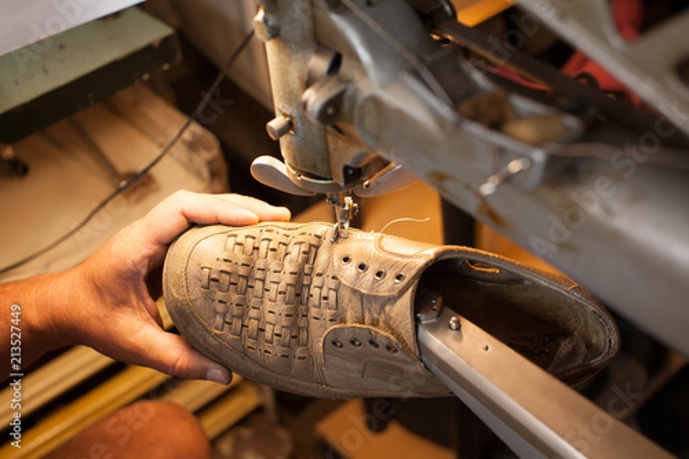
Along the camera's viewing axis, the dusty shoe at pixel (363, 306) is 60.4 centimetres out.
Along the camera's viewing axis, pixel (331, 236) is 63.5 centimetres out.
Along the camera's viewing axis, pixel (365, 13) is 48.0 centimetres out.
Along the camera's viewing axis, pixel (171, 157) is 85.6 centimetres out.
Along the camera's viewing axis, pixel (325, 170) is 53.9 centimetres out.
